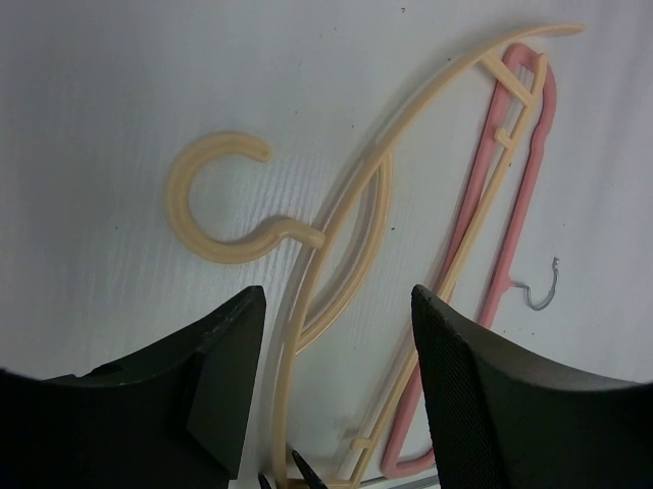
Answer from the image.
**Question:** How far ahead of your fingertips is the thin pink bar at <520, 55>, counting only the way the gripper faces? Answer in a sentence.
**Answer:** The axial distance from the jaws to the thin pink bar at <520, 55> is 8.0 in.

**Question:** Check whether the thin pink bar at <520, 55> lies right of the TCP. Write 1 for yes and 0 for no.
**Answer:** 1

